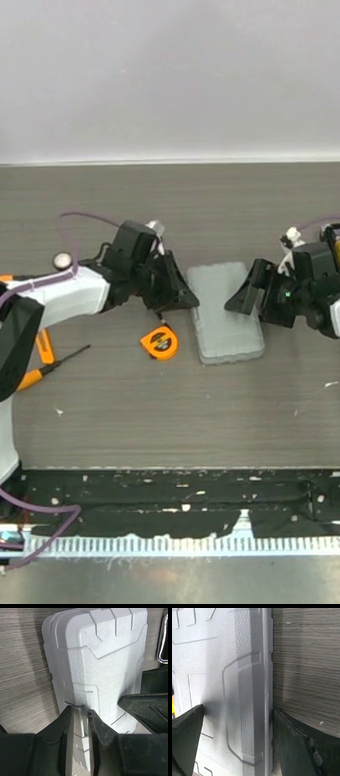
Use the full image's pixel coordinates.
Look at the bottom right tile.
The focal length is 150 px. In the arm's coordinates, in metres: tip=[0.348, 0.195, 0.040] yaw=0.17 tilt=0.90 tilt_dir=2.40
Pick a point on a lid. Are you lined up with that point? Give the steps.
Lid: pixel (224, 660)
Spot straight below the gripper: (237, 709)
Offset right in the image ≈ 0.005 m (measured in the arm's xy plane; from this camera angle, the point appears left of the landing spot)
Offset up in the image ≈ 0.048 m
Image right, in the arm's axes = (cos(yaw), sin(yaw)) = (cos(0.17), sin(0.17)) = (0.986, 0.169)
Image up, in the arm's axes = (-sin(yaw), cos(yaw)) = (-0.169, 0.986)
Move = offset right × image right + offset up × image up = 0.005 × (0.986, 0.169) + 0.048 × (-0.169, 0.986) = (-0.003, 0.048) m
New position = tip + move = (0.348, 0.195) + (-0.003, 0.048) = (0.345, 0.243) m
Distance to move = √((-0.003)² + 0.048²) = 0.048 m
Lined up (within 0.02 m)? 0.048 ≥ 0.02, so no
